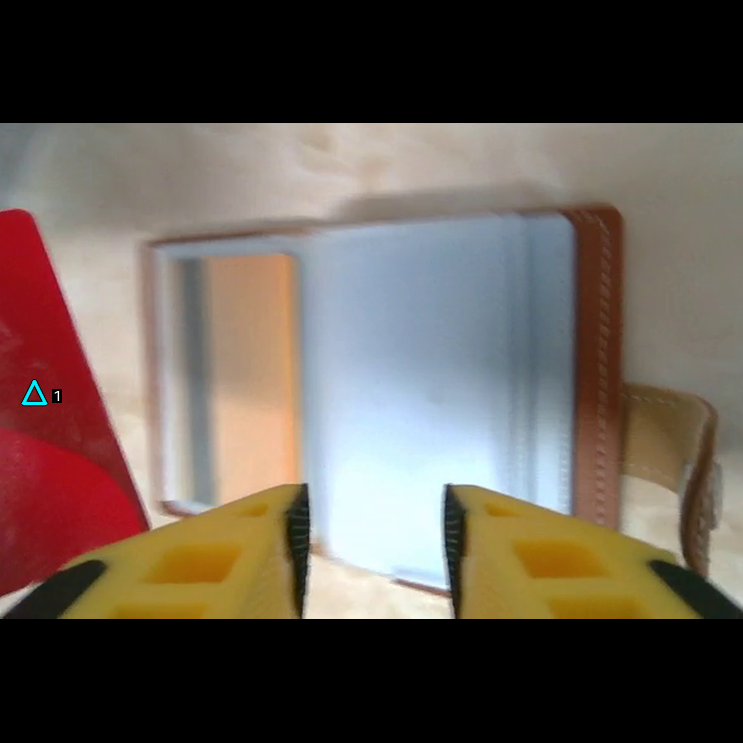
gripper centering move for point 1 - Left: 0.075 m, up: 0.012 m.
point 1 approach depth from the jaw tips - 0.022 m.
